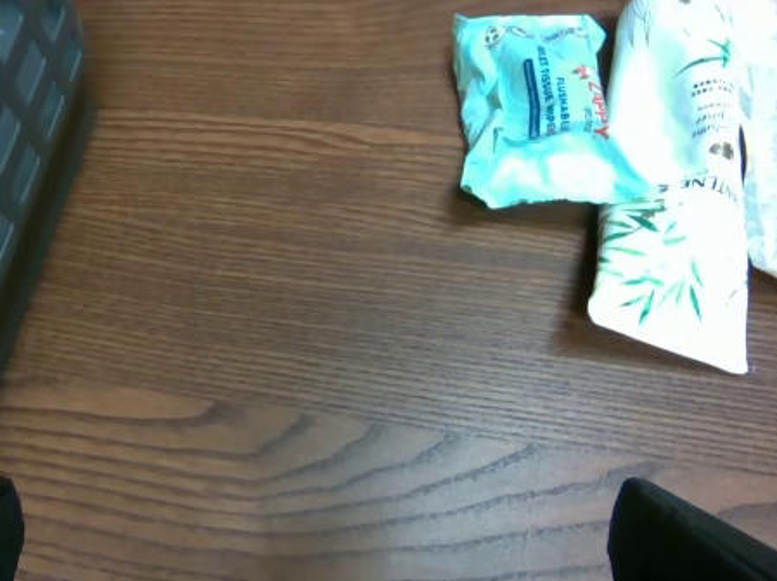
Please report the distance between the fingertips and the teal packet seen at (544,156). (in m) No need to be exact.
about 0.21m
